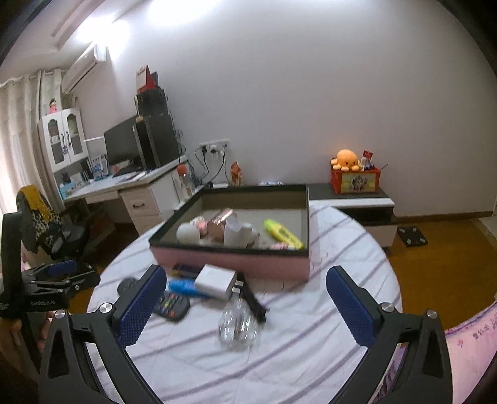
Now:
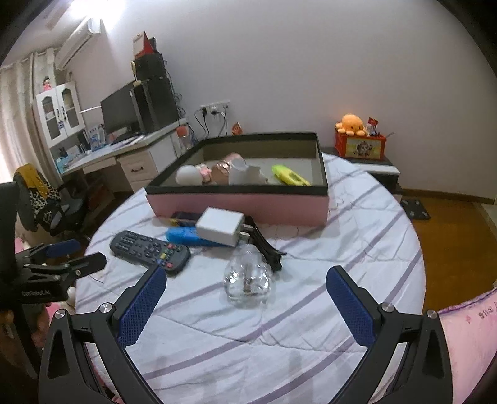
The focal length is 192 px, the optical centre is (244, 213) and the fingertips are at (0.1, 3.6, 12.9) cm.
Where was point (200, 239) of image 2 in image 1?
[198, 293]
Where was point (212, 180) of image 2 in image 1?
[209, 232]
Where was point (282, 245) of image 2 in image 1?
[268, 300]
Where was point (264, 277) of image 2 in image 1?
[251, 327]
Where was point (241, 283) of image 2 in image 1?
[232, 331]
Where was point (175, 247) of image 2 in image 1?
[176, 297]
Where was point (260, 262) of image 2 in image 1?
[248, 315]
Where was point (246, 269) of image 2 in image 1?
[236, 320]
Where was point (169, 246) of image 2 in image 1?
[172, 296]
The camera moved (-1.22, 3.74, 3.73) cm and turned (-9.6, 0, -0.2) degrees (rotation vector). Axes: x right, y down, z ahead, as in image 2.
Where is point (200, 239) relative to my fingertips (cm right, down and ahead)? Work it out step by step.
In image 1: (198, 293)
Lens distortion: too large to triangulate
Depth by eye ≈ 23.8 cm
Right of the camera ≈ -5.6 cm
Down from the camera ≈ 3.3 cm
From the fingertips = (right, down, depth) - fingertips = (-5.6, 3.3, 23.8) - (0.1, 3.6, 12.9) = (-5.7, -0.3, 10.9) cm
Is that point where the fingertips would close? no
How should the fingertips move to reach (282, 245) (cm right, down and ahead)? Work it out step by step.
In image 1: (268, 300)
Lens distortion: too large to triangulate
Depth by eye ≈ 22.0 cm
Right of the camera ≈ 4.4 cm
Down from the camera ≈ 3.9 cm
From the fingertips = (right, down, depth) - fingertips = (4.4, 3.9, 22.0) - (0.1, 3.6, 12.9) = (4.3, 0.3, 9.1) cm
Is that point where the fingertips would close? no
